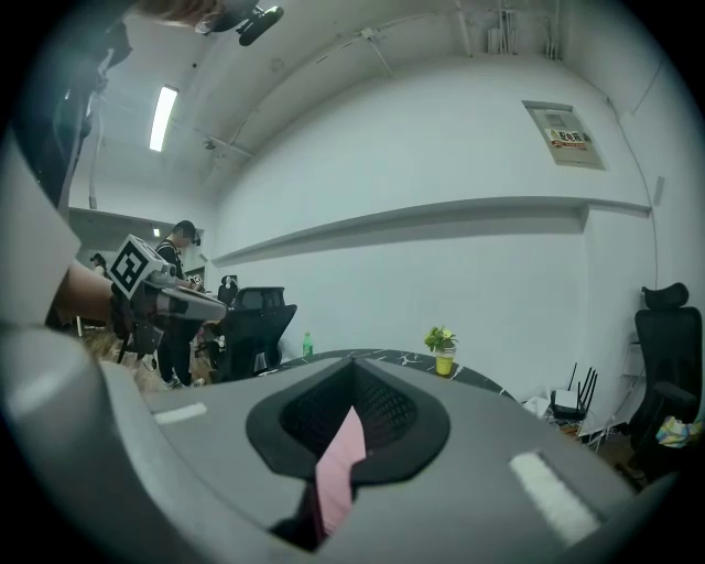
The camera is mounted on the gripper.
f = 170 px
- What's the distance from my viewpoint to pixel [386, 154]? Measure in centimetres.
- 94.5 centimetres or so.
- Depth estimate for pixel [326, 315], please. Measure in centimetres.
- I'd say 130.0 centimetres.
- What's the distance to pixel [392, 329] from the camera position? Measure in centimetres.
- About 102.5 centimetres from the camera.
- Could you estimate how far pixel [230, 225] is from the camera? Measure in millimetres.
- Estimated at 2196 millimetres.
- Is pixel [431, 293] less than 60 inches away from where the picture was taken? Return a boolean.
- True
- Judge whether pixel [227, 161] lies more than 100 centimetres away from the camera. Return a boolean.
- True
